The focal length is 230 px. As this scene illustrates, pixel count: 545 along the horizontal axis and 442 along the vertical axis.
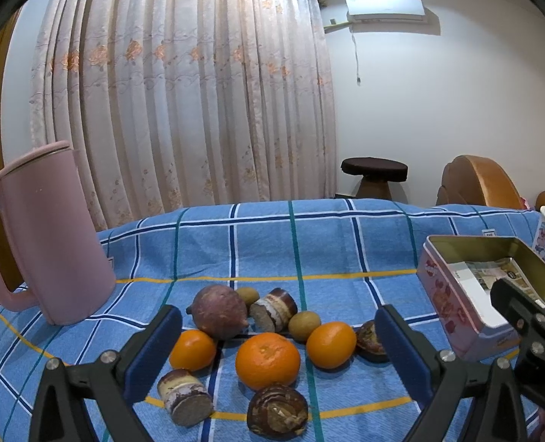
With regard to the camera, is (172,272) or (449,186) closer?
(172,272)

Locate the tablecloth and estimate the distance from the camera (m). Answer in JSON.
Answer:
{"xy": [322, 247], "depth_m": 0.272}

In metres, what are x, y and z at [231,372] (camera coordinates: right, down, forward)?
(-0.033, 0.120, 0.155)

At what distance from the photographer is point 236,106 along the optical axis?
1.158 m

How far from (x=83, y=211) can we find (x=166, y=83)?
0.944m

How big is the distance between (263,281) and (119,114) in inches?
36.67

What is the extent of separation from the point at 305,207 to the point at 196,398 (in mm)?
250

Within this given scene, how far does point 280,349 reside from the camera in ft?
0.464

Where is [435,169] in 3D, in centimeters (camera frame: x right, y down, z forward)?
(166.5, -57.5, 193.1)

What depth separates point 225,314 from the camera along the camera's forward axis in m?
0.169

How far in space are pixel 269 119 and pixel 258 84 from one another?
0.879ft

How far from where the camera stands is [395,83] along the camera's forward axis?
1806 millimetres

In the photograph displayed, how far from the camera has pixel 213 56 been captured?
3.218ft

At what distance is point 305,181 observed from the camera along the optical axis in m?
2.039

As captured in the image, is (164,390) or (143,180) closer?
(164,390)

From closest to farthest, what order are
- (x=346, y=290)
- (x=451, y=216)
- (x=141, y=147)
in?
1. (x=346, y=290)
2. (x=451, y=216)
3. (x=141, y=147)

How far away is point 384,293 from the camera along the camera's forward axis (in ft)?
0.726

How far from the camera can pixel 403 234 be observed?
265 mm
